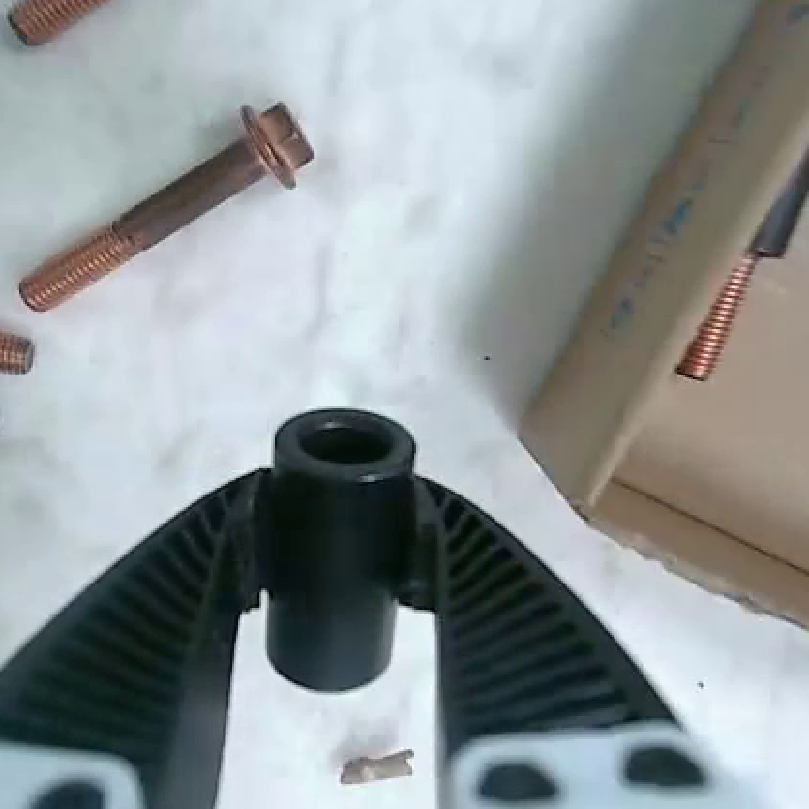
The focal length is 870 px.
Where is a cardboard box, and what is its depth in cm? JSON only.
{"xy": [686, 240], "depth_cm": 17.7}
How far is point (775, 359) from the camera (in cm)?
21.4
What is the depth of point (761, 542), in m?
0.221
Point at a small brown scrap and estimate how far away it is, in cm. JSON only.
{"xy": [376, 763], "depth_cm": 23.0}
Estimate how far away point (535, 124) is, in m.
0.202
